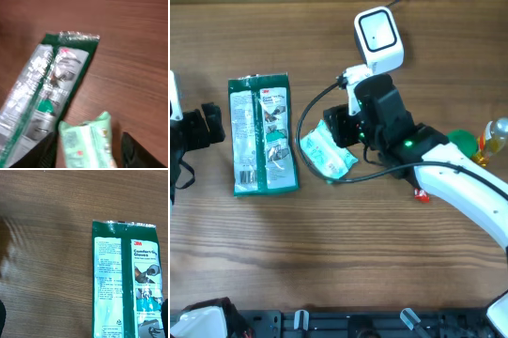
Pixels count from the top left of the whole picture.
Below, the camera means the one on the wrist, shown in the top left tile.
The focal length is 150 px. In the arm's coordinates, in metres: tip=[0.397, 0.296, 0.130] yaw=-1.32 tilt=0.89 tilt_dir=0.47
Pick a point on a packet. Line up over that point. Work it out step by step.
Packet: at (86, 144)
Spot straight below the gripper: (112, 146)
Gap right in the image: about -0.033 m
Gap up in the image: about 0.002 m
Image right, in the arm's axes = (cos(yaw), sin(yaw)) = (cos(-1.32), sin(-1.32)) = (0.248, -0.969)
Image up, in the arm's axes = (-sin(yaw), cos(yaw)) = (0.969, 0.248)
Move = gap right * image right + gap up * image up = -0.033 * (0.248, -0.969) + 0.002 * (0.969, 0.248) = (-0.006, 0.032) m
Goal = tip + move = (0.397, 0.296) + (-0.006, 0.032) = (0.391, 0.328) m
Length of the move = sqrt((-0.006)^2 + 0.032^2) = 0.033 m
Lined up before the move (within 0.02 m)? 0.033 >= 0.02, so no
